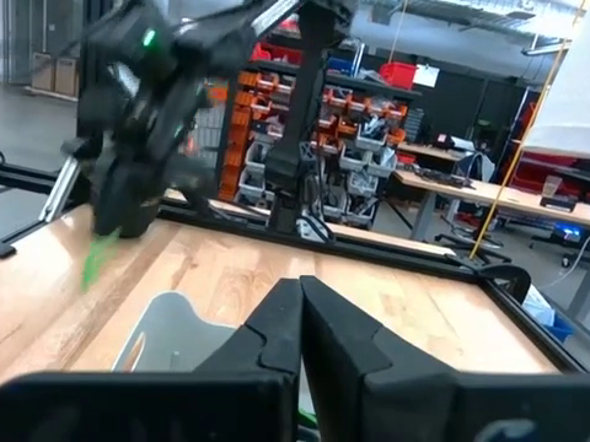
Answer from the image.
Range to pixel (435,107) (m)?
Approx. 3.643 m.
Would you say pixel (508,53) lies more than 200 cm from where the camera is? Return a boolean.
True
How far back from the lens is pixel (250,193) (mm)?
Approx. 2338 mm.
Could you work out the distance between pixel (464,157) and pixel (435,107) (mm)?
Approx. 552 mm.
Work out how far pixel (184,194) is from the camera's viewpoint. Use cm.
Approx. 69.0 cm.
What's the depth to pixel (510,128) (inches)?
Approx. 145.4 in.
